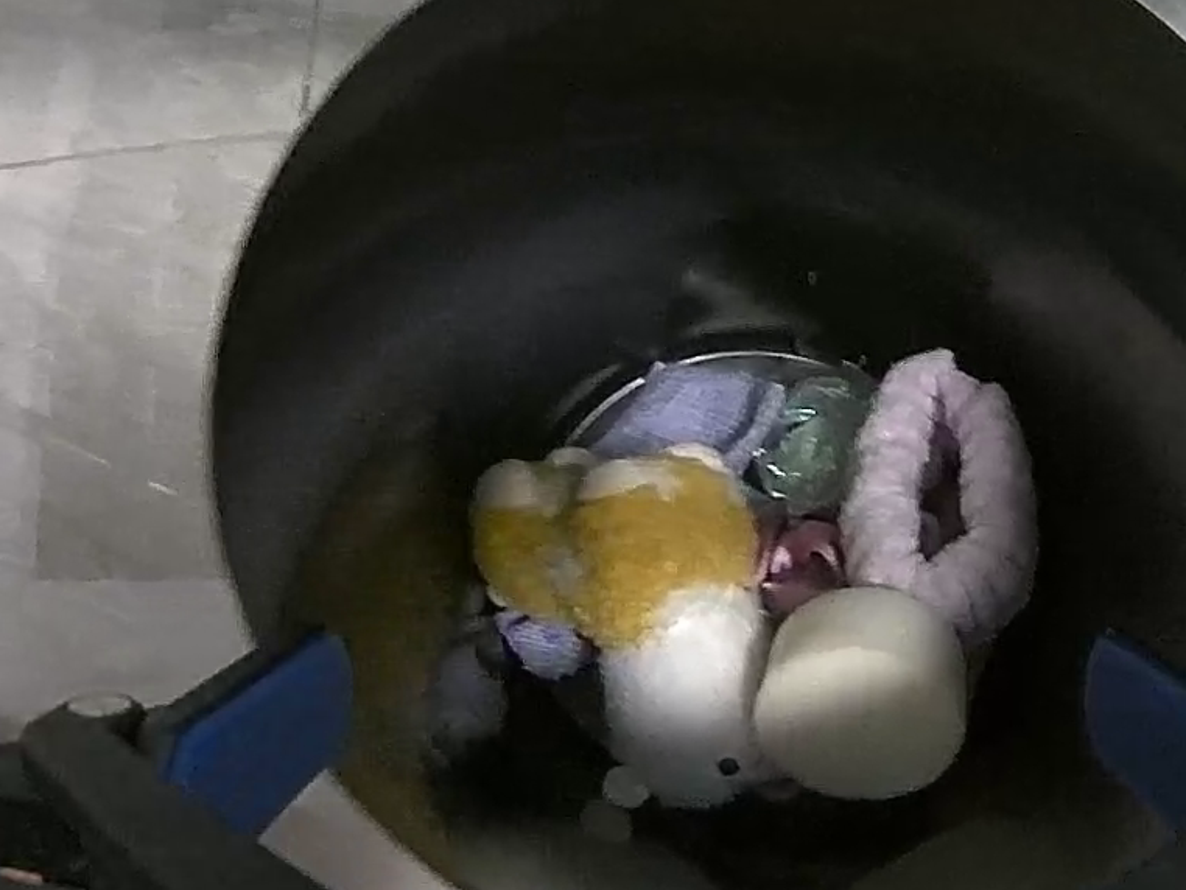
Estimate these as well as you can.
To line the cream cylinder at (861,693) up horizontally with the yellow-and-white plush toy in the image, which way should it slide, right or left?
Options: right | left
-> left
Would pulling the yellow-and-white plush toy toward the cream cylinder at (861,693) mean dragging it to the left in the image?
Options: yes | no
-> no
